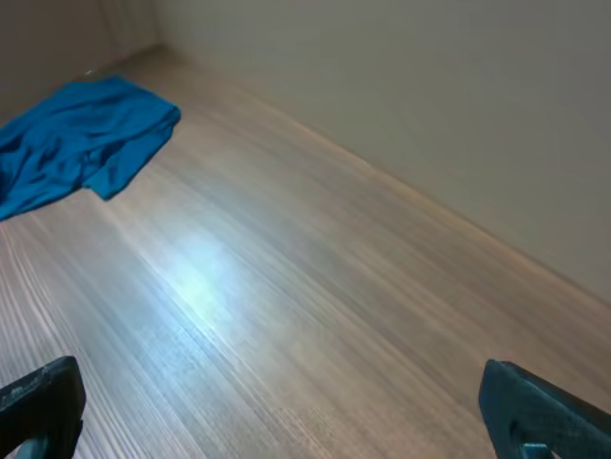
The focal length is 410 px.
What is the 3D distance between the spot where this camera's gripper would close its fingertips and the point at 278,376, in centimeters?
40.0

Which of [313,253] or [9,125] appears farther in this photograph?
[9,125]

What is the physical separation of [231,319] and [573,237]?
0.43 metres

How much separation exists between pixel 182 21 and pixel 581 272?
2.842ft

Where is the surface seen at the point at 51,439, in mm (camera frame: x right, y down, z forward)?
(-51, 42, 81)

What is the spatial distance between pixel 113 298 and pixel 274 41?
48.4 cm

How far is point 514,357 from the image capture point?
482 mm

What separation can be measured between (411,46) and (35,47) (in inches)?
29.86

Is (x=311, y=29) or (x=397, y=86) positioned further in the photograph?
(x=311, y=29)

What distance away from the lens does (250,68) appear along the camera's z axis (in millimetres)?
792

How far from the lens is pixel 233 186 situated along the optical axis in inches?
26.29

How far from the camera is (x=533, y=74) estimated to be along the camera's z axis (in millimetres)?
429

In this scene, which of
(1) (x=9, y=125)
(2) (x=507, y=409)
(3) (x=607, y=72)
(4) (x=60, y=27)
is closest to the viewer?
(2) (x=507, y=409)

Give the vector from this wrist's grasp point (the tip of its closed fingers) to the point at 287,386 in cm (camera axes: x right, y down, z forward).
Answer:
(-1.7, 14.2, 36.8)

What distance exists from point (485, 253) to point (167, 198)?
0.48 m

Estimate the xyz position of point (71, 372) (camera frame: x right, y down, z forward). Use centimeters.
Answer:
(-5.1, 3.1, 8.8)

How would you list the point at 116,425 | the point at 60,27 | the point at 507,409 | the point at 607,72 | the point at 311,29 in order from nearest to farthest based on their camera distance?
1. the point at 507,409
2. the point at 607,72
3. the point at 116,425
4. the point at 311,29
5. the point at 60,27

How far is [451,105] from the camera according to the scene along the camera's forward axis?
52.1 cm

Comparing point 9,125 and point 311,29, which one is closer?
point 311,29

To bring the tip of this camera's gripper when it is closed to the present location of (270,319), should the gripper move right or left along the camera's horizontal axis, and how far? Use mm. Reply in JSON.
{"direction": "left", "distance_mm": 41}

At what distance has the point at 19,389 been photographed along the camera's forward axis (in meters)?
0.07

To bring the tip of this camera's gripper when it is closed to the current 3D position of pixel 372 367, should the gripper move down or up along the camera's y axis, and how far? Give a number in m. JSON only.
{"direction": "down", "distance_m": 0.124}

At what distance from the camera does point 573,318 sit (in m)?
0.51

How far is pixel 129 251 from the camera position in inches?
23.07

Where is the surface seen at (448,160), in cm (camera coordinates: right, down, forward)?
(19.7, -9.6, 57.5)

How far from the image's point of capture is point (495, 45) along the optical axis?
0.44m

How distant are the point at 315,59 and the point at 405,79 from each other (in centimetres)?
16.9
